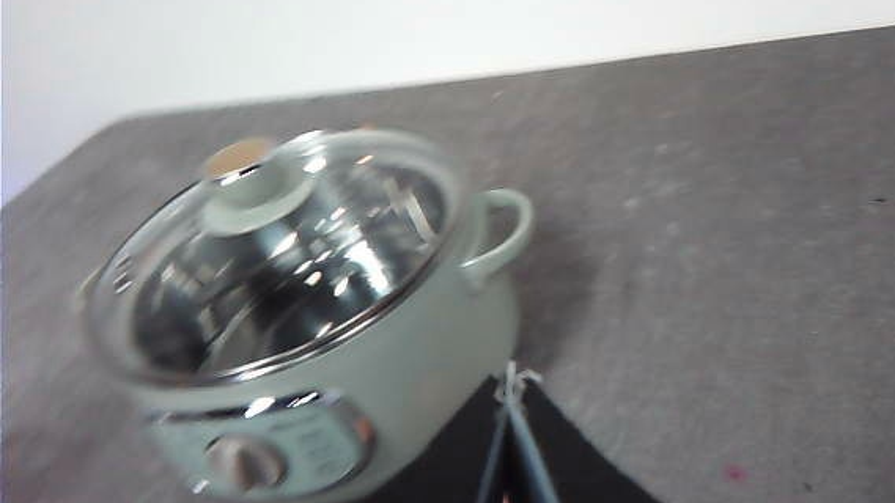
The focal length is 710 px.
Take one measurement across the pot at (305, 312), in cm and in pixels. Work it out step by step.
Real size ≈ 23.3 cm
Edge pixels: (165, 452), (457, 166)
Size in pixels = √((457 - 165)² + (452 - 166)²) = 409 px
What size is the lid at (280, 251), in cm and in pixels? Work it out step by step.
Real size ≈ 21.9 cm
Edge pixels: (149, 380), (401, 134)
Size in pixels = √((401 - 149)² + (380 - 134)²) = 352 px
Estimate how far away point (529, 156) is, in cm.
69.1
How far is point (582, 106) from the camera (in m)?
0.738
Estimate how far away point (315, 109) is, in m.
0.906
